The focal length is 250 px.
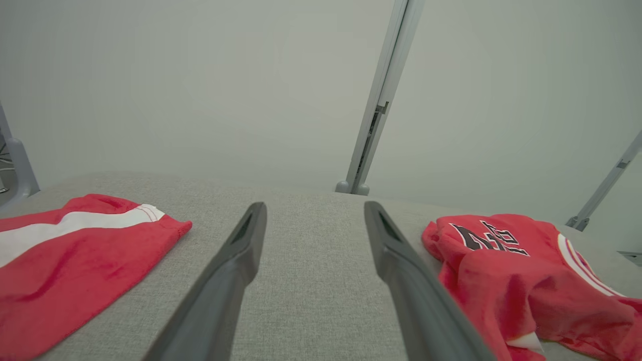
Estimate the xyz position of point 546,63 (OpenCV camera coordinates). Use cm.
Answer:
(66.0, -37.4, 68.8)

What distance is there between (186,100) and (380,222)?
0.71 metres

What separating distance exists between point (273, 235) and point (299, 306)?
0.10 meters

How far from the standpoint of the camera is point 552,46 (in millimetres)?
666

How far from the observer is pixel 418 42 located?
2.079 feet

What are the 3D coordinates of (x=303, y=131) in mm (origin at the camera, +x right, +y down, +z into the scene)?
(-53, -175, 714)

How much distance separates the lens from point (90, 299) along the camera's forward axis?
0.18m

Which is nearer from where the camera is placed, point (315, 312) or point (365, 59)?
point (315, 312)

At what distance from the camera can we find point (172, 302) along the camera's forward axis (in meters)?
0.20

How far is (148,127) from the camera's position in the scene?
0.66 metres

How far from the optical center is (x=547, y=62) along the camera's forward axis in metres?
0.69

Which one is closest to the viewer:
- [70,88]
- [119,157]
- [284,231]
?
[284,231]

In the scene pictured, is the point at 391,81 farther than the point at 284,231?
Yes

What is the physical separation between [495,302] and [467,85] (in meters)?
0.70

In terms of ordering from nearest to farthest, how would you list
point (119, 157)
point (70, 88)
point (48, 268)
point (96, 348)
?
point (96, 348)
point (48, 268)
point (70, 88)
point (119, 157)

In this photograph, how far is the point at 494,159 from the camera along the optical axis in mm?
824

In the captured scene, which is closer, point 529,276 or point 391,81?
point 529,276

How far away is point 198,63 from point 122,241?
21.03 inches

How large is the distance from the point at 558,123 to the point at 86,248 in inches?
46.54

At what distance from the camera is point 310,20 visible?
58.7 cm

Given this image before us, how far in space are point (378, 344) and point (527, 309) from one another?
0.410 ft

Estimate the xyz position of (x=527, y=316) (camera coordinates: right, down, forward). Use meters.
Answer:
(0.171, 0.104, 0.195)

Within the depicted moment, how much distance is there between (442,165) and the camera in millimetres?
816
